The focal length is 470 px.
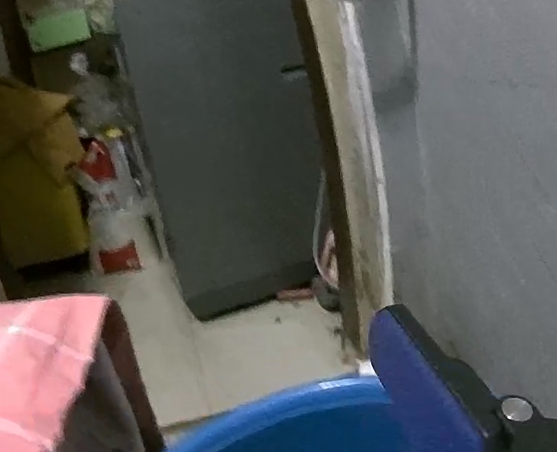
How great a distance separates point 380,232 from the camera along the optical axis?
2.870ft

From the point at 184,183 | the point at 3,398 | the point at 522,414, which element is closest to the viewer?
the point at 522,414

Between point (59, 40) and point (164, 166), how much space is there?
0.94m

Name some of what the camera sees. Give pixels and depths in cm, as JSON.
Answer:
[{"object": "blue bucket", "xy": [294, 432], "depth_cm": 34.1}]

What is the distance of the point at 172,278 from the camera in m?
1.55

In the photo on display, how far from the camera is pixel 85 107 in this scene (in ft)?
5.20

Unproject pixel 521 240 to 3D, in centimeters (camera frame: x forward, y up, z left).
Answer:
(62.8, -3.1, -36.2)

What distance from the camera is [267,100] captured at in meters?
1.12

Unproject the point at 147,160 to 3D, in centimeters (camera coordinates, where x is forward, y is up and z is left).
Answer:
(113.7, 16.3, 32.8)

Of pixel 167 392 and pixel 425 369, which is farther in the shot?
pixel 167 392

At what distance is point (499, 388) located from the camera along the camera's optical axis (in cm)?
74.2

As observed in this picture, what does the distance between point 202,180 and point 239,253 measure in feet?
0.71

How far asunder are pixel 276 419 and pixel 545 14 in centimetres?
51.0

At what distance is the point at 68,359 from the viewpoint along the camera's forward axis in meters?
0.30

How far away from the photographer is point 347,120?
0.81 meters

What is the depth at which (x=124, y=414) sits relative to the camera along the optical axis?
16.85 inches

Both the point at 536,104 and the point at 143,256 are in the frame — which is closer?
the point at 536,104

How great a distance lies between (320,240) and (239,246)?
0.708ft
